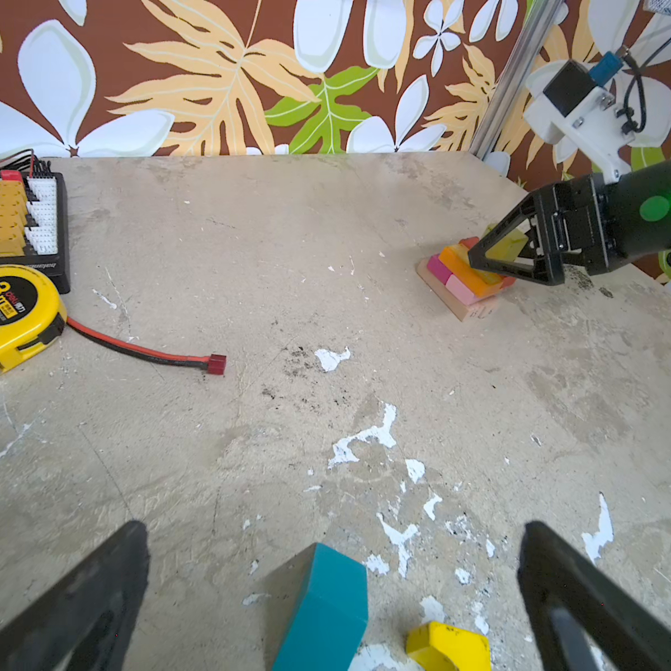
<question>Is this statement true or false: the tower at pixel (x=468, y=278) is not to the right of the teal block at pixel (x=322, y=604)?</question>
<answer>False.</answer>
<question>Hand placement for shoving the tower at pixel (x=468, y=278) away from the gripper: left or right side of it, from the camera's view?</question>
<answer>Left.</answer>
